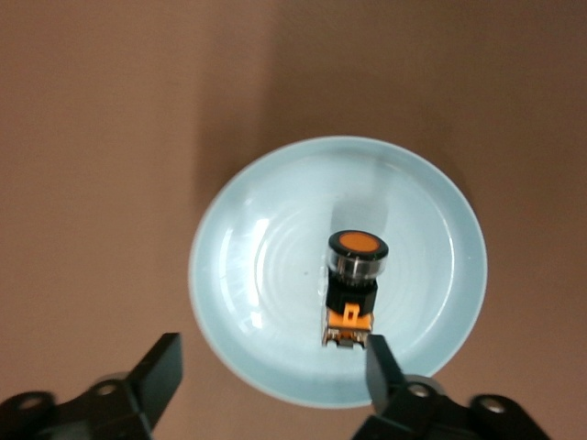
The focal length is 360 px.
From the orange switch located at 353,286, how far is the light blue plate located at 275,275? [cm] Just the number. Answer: 5.9
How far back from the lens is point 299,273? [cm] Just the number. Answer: 23.6
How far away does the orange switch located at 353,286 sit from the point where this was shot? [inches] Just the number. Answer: 7.8
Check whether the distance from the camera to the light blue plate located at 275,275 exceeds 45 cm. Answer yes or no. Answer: no
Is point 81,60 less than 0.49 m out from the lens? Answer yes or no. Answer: yes
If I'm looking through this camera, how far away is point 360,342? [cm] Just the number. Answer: 21.0
